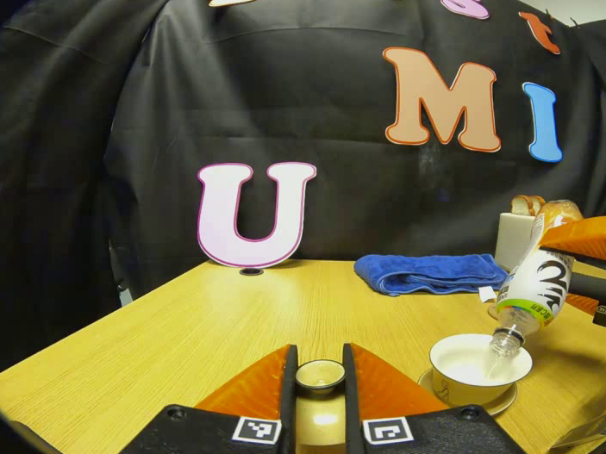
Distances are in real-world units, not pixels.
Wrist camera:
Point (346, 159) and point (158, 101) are 51.4 cm apart.
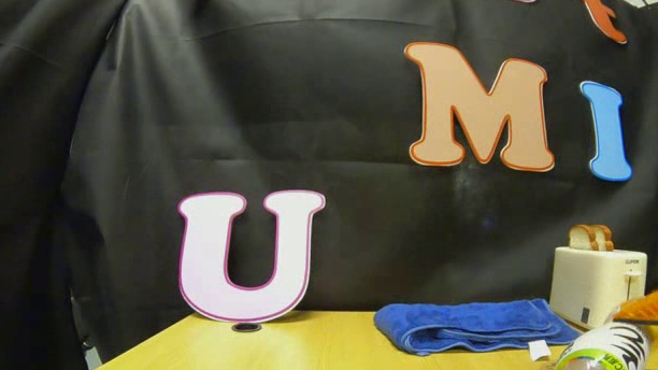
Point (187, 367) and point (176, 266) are 33.5 cm apart.
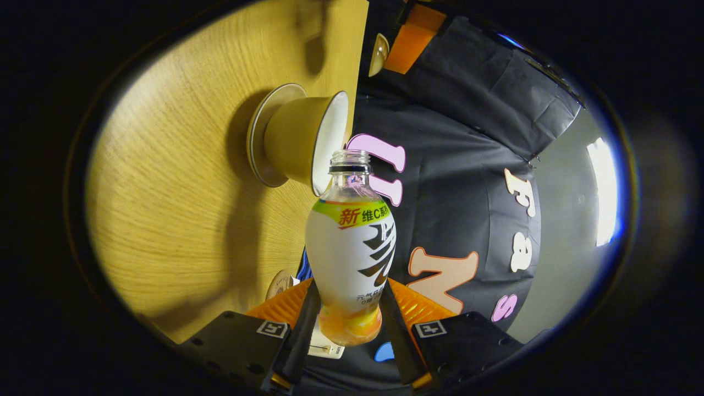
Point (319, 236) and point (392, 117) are 79.8 cm apart.
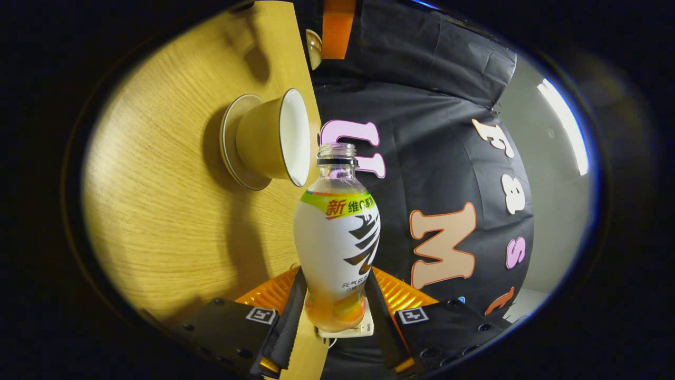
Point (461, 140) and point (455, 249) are 63.6 cm apart.
